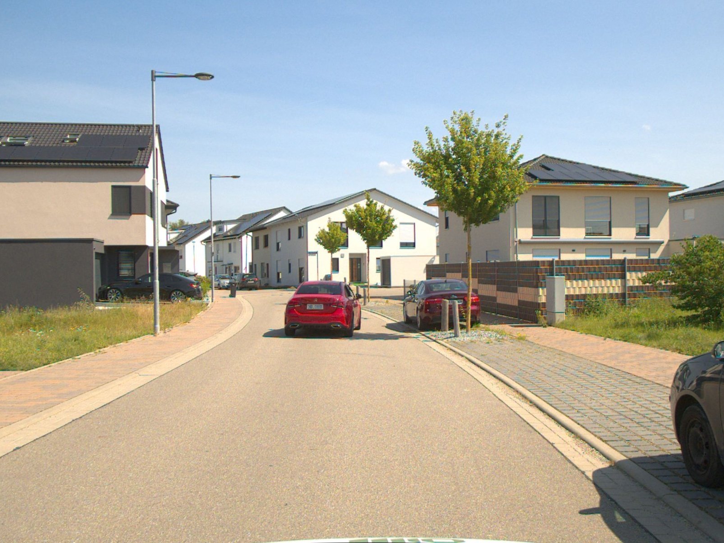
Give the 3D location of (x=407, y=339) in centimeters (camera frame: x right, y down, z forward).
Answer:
(119, 168, 1904)

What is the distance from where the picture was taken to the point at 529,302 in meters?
22.9

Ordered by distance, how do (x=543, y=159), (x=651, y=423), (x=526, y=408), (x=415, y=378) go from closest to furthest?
(x=651, y=423) < (x=526, y=408) < (x=415, y=378) < (x=543, y=159)

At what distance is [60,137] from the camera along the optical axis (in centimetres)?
3852

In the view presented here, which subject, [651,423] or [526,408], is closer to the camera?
[651,423]

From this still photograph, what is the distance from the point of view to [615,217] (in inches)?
1598

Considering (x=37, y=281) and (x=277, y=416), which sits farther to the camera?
(x=37, y=281)

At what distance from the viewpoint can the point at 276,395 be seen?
9504 mm

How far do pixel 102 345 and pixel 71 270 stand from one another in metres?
19.5

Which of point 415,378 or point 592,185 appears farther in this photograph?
point 592,185

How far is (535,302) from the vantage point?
2235 centimetres

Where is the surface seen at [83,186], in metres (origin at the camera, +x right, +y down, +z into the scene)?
(-13.50, -3.93, 35.44)

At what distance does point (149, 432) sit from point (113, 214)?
1200 inches

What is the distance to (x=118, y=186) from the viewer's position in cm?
3572

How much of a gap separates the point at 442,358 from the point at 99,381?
6.58 m

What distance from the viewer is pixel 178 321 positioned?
2305 centimetres

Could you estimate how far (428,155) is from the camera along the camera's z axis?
1914 cm

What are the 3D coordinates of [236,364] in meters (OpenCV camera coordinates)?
(-2.20, 1.55, 12.91)

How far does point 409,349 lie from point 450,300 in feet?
16.7

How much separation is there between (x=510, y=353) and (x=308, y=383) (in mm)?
5578

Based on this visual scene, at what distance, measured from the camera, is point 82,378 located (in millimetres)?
10648

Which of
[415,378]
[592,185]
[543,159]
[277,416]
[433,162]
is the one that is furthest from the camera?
[543,159]

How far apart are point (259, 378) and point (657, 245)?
3554 centimetres
